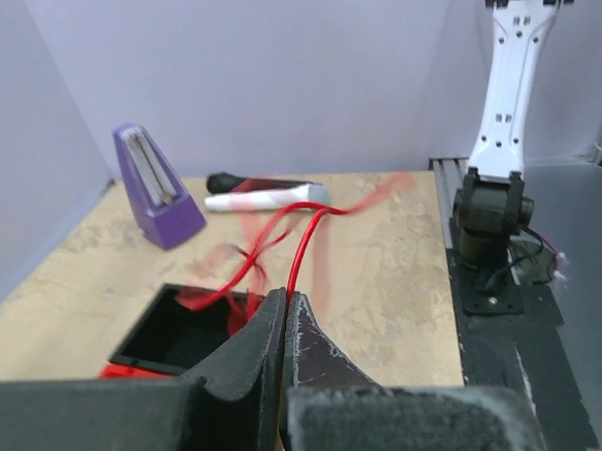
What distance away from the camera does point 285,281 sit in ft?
1.972

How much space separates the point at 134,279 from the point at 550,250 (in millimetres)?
635

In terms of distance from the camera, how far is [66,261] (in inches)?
28.43

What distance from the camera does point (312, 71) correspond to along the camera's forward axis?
0.738 metres

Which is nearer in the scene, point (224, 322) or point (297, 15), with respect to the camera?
point (224, 322)

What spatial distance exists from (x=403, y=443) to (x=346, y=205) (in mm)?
708

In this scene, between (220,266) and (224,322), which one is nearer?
(224,322)

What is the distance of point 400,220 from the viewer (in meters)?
0.677

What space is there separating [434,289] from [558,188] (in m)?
0.320

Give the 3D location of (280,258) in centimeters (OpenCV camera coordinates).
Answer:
(-3.3, 5.3, 64.4)

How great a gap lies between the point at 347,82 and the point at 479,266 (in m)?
0.406

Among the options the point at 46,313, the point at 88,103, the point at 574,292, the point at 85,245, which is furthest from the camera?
the point at 88,103

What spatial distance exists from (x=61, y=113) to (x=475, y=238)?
2.690 feet

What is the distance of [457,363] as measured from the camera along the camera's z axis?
0.456 meters

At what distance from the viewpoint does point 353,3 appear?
25.93 inches

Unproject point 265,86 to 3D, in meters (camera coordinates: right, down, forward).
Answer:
(-0.066, -0.264, 0.770)

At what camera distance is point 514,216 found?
1.492 ft

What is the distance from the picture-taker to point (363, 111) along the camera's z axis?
76.6cm

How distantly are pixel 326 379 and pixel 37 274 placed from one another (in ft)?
2.590

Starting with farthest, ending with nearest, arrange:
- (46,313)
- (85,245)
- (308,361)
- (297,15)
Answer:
(85,245), (297,15), (46,313), (308,361)

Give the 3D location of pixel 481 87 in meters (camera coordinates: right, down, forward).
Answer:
(0.317, -0.242, 0.699)

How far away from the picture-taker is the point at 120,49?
0.782 m

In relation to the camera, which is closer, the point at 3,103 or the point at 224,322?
the point at 224,322
